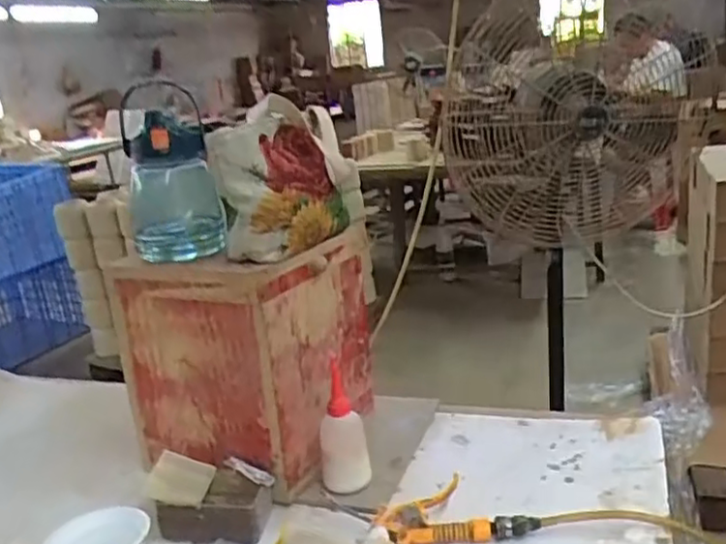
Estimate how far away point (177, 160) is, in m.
0.847
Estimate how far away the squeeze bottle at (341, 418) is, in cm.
87.0
